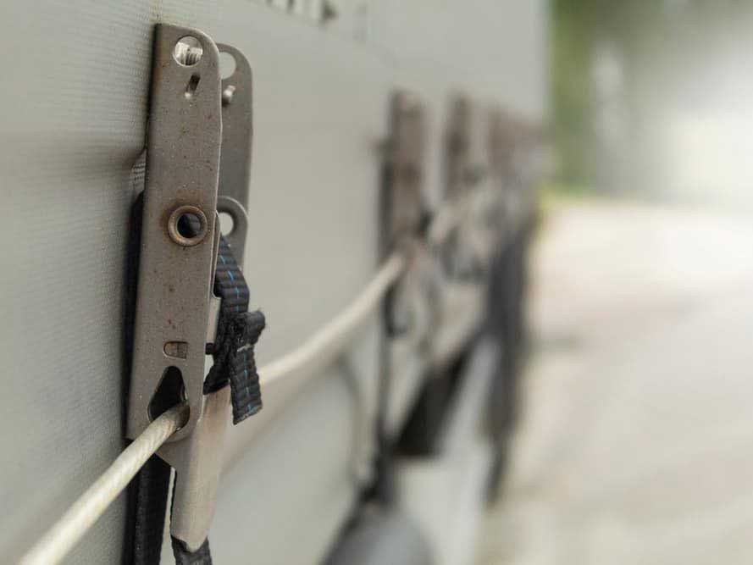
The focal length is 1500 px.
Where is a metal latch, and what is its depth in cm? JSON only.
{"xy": [190, 257], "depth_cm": 70.0}
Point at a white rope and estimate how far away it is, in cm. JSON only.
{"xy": [333, 331], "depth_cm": 96.1}
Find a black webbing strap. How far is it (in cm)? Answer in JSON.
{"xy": [235, 339], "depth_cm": 73.3}
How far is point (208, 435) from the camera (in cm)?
75.0
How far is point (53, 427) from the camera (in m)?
0.647
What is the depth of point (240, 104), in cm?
77.0
